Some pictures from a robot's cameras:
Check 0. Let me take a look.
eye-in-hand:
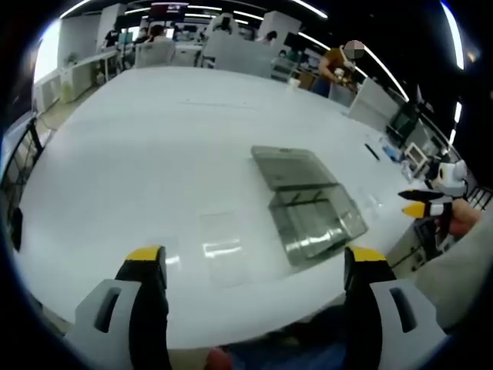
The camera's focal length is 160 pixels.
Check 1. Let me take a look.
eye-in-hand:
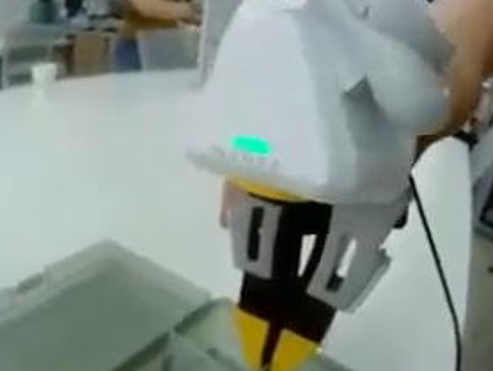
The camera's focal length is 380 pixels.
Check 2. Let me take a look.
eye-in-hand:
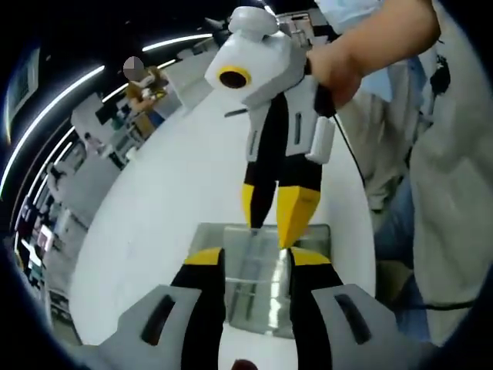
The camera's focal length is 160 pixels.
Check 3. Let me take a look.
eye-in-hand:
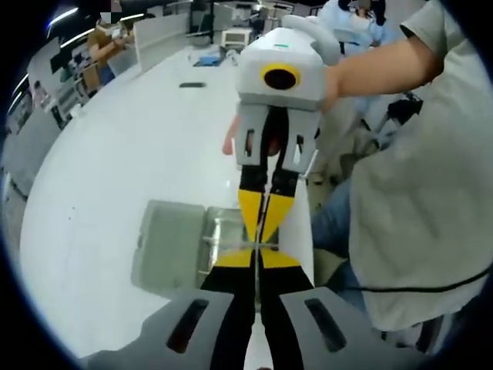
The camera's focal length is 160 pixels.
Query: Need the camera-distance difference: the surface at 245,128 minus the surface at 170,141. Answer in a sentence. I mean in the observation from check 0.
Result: That's about 4.5 inches.
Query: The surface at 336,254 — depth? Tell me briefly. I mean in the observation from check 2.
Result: Roughly 8.4 inches.
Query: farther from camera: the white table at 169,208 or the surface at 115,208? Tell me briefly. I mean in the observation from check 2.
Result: The surface at 115,208, by depth.
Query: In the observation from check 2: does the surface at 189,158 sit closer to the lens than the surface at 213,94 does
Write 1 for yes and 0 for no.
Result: 1
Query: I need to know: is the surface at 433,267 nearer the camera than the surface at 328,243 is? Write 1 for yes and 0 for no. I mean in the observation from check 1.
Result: 0
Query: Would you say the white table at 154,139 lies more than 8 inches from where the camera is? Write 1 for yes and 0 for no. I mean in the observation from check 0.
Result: 1
